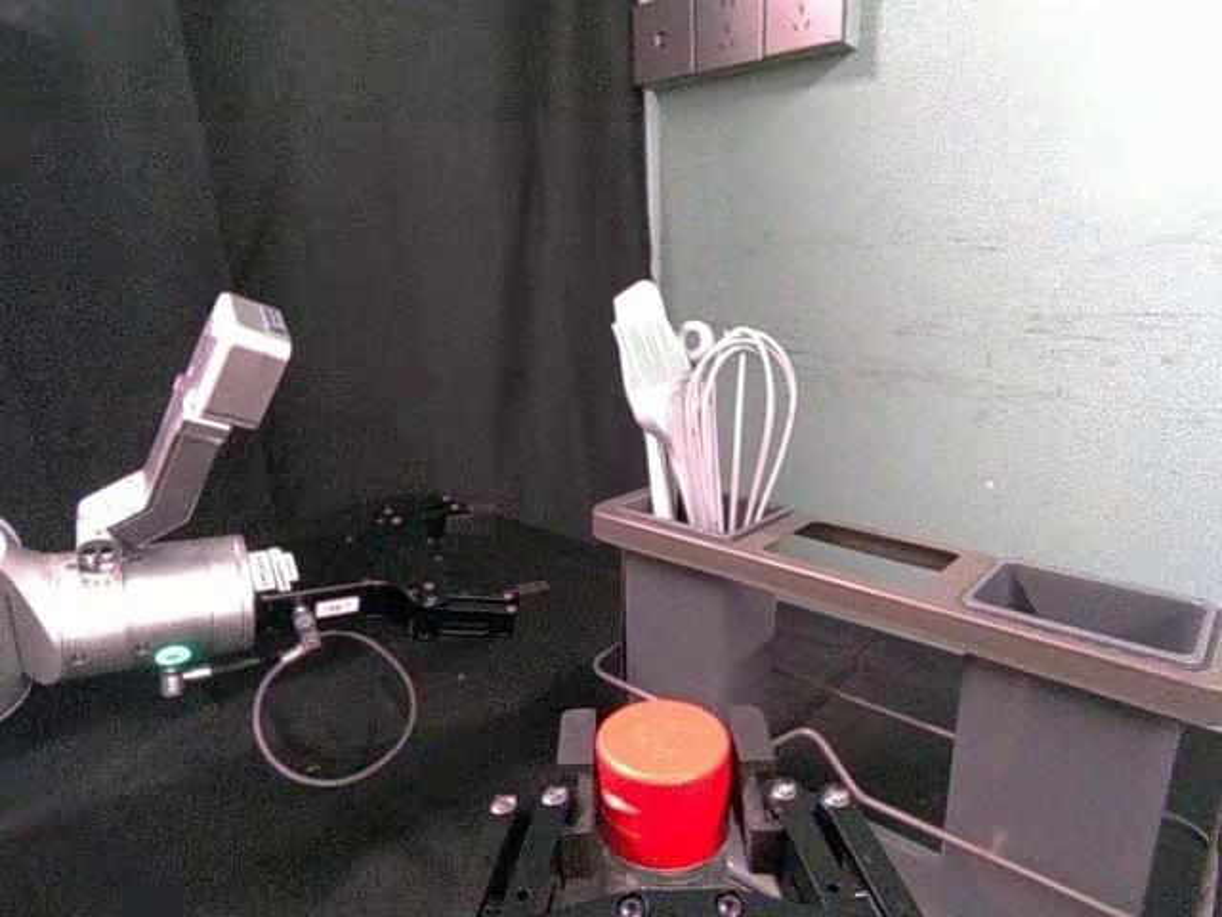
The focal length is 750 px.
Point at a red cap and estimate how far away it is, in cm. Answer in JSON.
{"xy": [663, 786], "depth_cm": 13.5}
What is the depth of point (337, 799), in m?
0.396
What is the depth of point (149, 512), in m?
0.322
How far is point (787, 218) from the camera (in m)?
0.851
